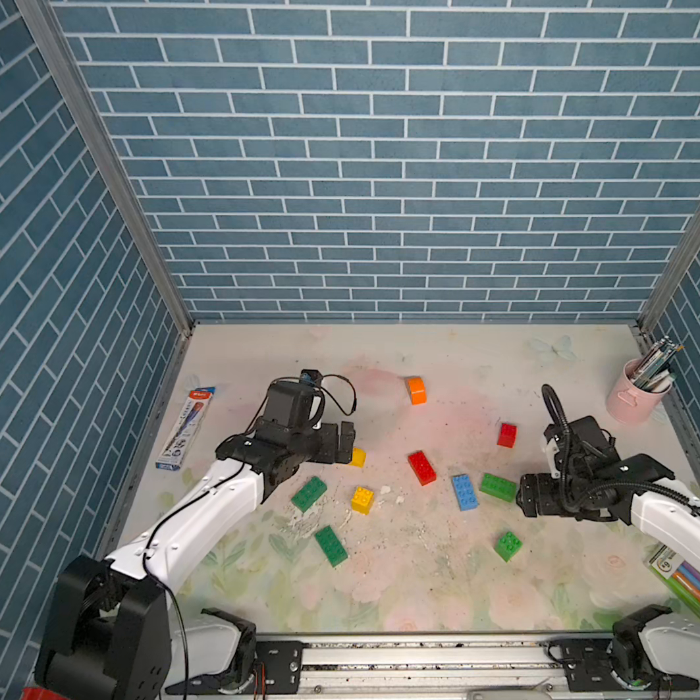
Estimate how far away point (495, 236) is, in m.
1.079
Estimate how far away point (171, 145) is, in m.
0.923
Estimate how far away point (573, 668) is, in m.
0.749
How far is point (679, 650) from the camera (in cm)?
59.0
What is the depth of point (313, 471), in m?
0.973
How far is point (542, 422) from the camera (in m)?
1.063
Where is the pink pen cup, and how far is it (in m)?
(627, 402), 1.001 m
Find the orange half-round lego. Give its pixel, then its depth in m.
(415, 384), 1.102 m
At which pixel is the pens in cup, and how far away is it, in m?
(654, 372), 0.982 m
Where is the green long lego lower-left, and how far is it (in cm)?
(327, 538), 87.2 cm
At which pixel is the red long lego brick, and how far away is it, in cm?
(425, 472), 96.2 cm
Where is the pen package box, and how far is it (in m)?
(192, 411), 1.046 m
